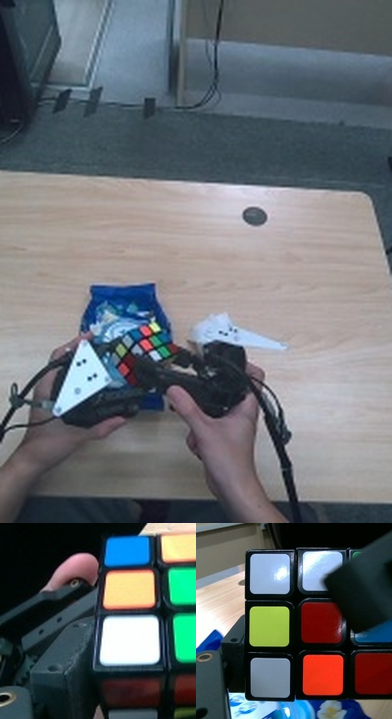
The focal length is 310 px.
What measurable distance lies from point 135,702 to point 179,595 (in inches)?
1.21

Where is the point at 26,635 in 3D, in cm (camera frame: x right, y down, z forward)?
(-3.2, 0.7, 15.4)

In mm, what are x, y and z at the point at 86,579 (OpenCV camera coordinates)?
(-5, -21, 162)

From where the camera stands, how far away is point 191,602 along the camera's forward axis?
0.260 ft

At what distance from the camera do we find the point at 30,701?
0.222 ft

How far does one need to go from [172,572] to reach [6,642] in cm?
8.8

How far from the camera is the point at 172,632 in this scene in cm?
7.4

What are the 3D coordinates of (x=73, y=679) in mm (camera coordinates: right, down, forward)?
(-5, 13, 70)

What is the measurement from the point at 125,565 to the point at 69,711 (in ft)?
0.147

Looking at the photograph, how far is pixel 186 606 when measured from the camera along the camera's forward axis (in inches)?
3.09

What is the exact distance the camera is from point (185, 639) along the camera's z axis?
7.2 centimetres

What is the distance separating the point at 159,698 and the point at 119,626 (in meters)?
0.021

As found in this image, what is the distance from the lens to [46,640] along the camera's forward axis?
148 millimetres

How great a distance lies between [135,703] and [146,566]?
0.128 feet

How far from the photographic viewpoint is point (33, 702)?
70 mm

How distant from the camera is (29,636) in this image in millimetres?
152

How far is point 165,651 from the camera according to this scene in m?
0.071

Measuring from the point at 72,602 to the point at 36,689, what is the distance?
0.298 feet
